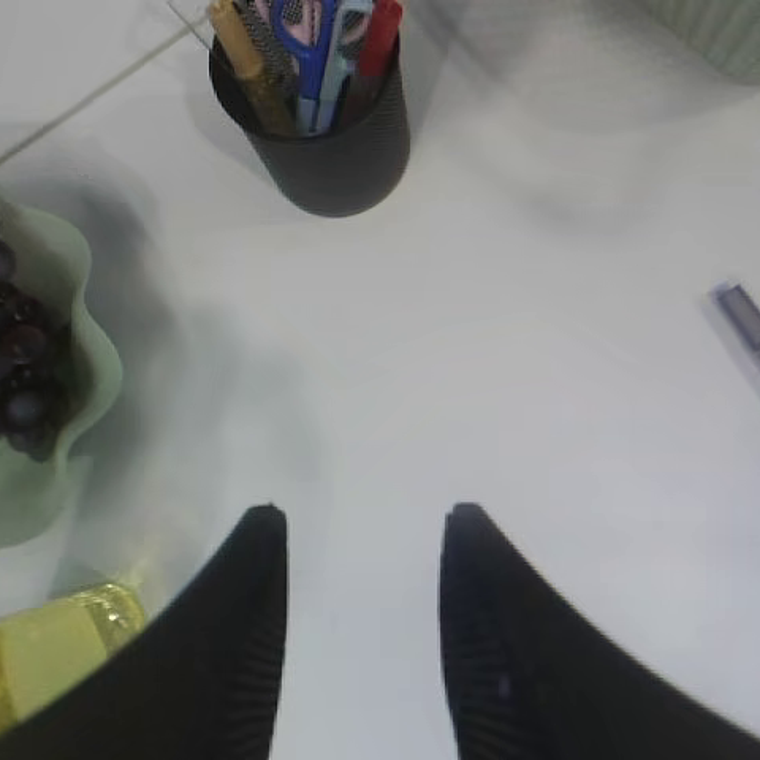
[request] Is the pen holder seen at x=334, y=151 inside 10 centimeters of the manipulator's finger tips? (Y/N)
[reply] N
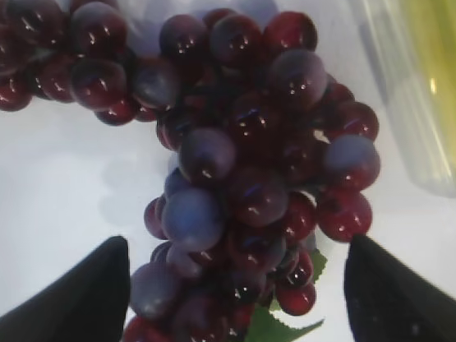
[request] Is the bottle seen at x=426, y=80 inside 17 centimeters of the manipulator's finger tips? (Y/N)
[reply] Y
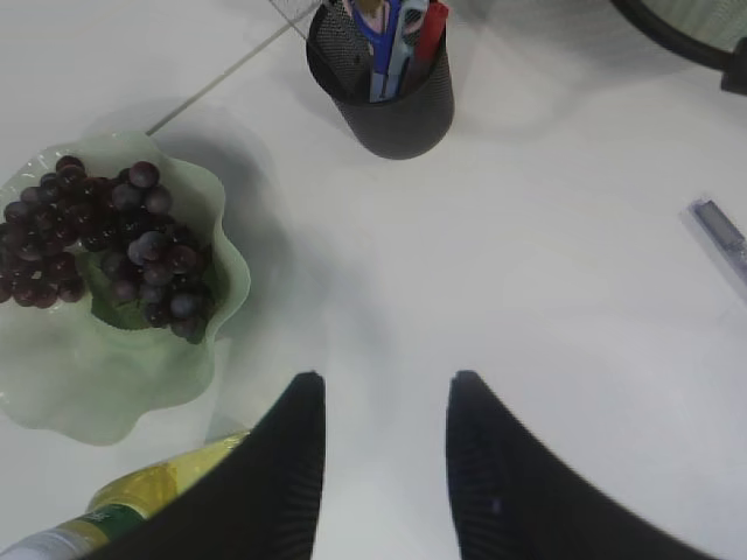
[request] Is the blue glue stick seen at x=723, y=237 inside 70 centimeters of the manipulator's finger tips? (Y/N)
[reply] Y
